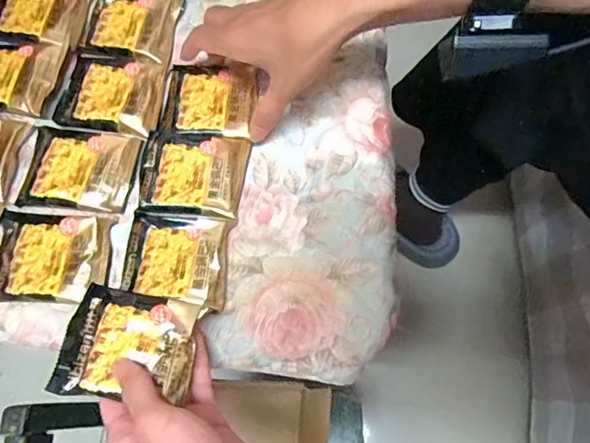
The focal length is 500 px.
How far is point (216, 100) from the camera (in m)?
0.453
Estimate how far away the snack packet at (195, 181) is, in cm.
42.8
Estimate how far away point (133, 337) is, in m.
0.337
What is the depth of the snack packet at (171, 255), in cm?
40.0
